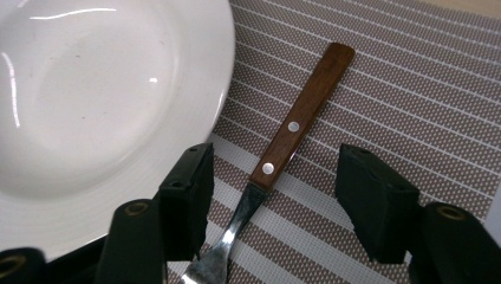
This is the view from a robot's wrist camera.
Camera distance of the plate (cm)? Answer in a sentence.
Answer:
Seen from the camera, the plate lies at a depth of 17.8cm.
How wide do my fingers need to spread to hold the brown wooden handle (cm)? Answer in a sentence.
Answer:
The brown wooden handle has a width of 1.5cm.
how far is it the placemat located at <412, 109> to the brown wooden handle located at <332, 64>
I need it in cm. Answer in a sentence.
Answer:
Measured point to point, the placemat located at <412, 109> and the brown wooden handle located at <332, 64> are 5.3cm apart.
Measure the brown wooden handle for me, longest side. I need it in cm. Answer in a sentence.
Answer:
Taking its longest dimension, the brown wooden handle measures about 9.7cm.
